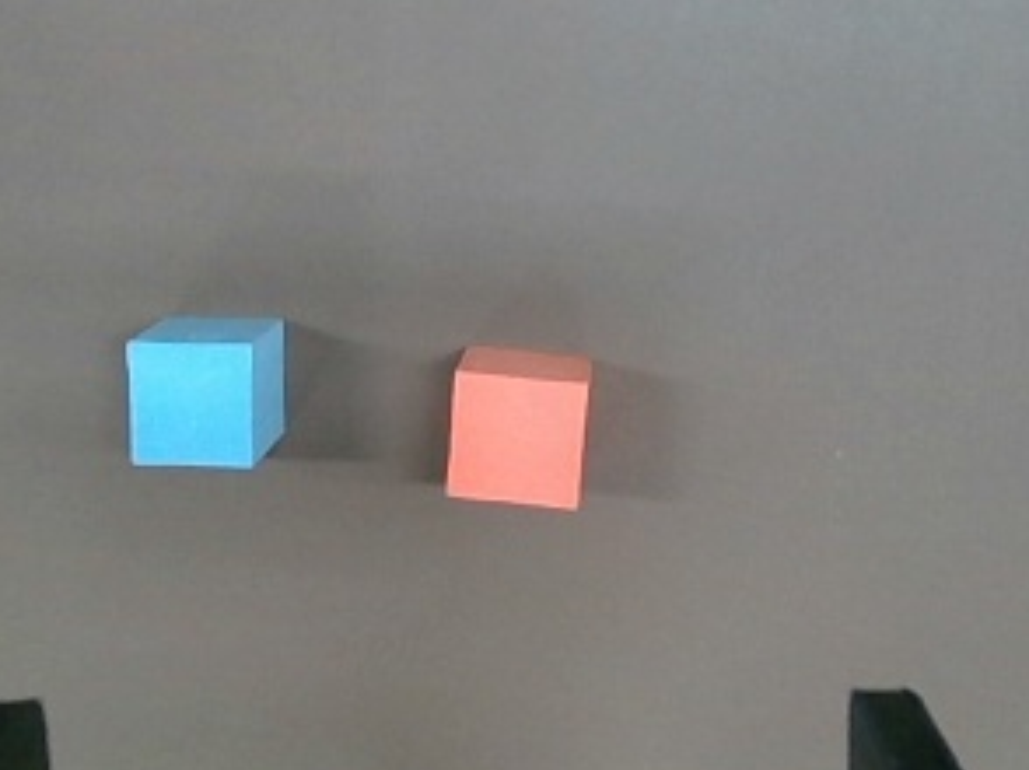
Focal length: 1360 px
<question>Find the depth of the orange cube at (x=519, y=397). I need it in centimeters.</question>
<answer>Looks like 62.0 cm.</answer>
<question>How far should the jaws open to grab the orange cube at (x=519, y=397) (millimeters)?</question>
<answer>Probably around 59 mm.</answer>
